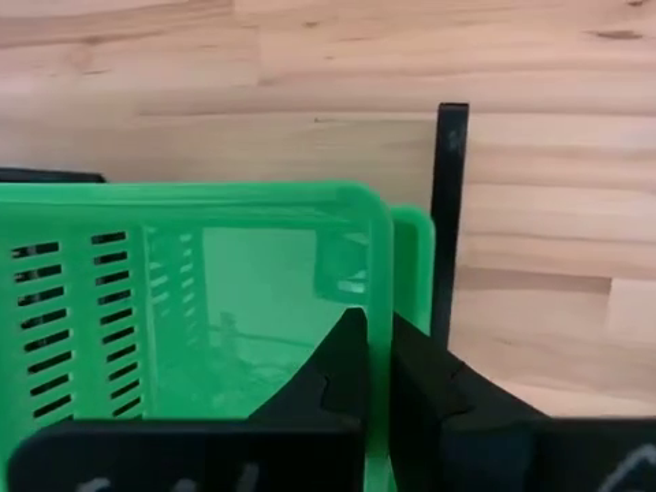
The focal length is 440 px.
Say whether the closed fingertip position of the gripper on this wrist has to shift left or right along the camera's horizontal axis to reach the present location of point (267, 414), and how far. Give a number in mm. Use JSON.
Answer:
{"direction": "left", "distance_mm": 20}

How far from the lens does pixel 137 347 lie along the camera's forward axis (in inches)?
7.03

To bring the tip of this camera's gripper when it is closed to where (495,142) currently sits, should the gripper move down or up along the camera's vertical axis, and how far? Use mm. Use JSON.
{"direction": "up", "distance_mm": 97}

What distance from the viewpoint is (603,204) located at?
1.035 ft

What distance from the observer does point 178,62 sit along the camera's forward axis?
1.297ft

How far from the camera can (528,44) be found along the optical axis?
0.315m

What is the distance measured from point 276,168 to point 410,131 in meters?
0.118

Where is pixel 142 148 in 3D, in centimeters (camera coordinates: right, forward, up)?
(-17.5, 41.9, 9.2)

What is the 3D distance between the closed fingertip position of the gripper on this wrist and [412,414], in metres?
0.039

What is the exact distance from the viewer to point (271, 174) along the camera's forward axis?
0.386 m

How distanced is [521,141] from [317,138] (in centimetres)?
15.9

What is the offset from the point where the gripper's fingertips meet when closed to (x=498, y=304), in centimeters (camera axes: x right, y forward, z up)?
(12.3, 23.9, -2.7)

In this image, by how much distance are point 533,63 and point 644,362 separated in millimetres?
237

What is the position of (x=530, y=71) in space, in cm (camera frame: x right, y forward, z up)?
(14.7, 31.7, 12.6)

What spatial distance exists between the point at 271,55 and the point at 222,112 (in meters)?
0.066

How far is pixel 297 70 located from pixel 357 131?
72 mm

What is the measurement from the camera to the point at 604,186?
12.35 inches

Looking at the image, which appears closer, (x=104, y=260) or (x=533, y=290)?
(x=104, y=260)

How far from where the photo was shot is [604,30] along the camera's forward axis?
0.300 metres

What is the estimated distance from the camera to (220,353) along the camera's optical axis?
18.6cm

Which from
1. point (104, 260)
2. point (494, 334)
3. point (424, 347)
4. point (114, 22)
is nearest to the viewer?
point (424, 347)

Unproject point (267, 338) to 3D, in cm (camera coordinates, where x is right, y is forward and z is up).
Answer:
(-2.5, 18.1, -3.8)

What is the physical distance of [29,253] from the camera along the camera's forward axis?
139 millimetres

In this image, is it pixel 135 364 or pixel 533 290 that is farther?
pixel 533 290

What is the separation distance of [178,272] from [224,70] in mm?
260

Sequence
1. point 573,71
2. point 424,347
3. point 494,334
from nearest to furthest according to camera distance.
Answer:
point 424,347 < point 573,71 < point 494,334

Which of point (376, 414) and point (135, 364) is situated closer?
point (376, 414)
